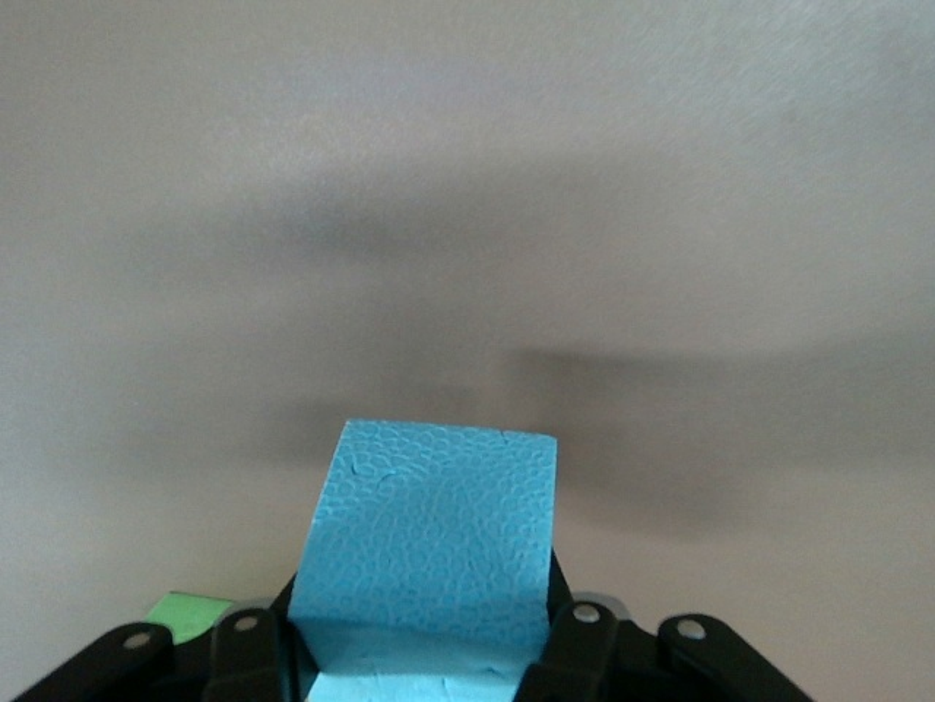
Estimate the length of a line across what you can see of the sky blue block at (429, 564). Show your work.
Real size ≈ 5.4 cm
Edges: (301, 558), (547, 571)
Size in the image = sqrt((547 - 301)^2 + (571 - 558)^2) = 246 px
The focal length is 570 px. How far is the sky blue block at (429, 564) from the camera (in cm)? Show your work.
Distance = focal length * real size / size in the image = 570 * 5.4 / 246 = 12.5 cm
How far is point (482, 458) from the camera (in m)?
0.144
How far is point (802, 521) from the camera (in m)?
0.212
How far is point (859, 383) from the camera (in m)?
0.189
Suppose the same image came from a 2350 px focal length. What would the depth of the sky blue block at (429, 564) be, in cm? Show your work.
Distance = focal length * real size / size in the image = 2350 * 5.4 / 246 = 51.6 cm
